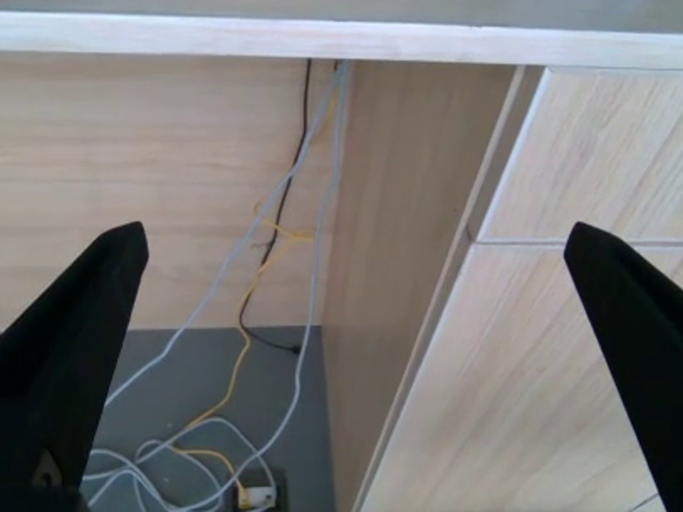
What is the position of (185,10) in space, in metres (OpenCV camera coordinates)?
(-0.073, -0.114, 0.255)

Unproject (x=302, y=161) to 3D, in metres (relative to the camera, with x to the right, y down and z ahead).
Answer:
(-0.061, -0.147, 0.878)

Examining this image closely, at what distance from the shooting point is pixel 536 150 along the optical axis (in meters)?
0.33

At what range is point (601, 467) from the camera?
2.267 ft

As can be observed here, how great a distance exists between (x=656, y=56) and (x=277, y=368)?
0.95 m

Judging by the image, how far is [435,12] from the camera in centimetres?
27.2

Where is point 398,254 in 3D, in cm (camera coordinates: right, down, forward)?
(5.6, 0.0, 54.3)

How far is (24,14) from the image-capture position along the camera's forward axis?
0.24 meters

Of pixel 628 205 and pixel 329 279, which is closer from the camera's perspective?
pixel 628 205

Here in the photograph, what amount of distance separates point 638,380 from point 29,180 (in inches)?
37.89

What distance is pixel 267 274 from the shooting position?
107.4 cm

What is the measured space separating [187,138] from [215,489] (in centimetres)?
62.9

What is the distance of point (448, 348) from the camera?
1.516 feet

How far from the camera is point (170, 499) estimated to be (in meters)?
0.98

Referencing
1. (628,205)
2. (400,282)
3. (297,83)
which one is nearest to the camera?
(628,205)

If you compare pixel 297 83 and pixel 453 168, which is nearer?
pixel 453 168

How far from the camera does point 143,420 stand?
3.456ft

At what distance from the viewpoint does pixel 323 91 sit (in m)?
0.78

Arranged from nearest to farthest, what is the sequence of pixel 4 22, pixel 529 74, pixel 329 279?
pixel 4 22
pixel 529 74
pixel 329 279

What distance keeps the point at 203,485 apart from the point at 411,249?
2.402ft

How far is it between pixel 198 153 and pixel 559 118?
650mm

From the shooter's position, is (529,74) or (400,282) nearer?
(529,74)

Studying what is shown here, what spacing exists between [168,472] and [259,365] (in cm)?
26.5
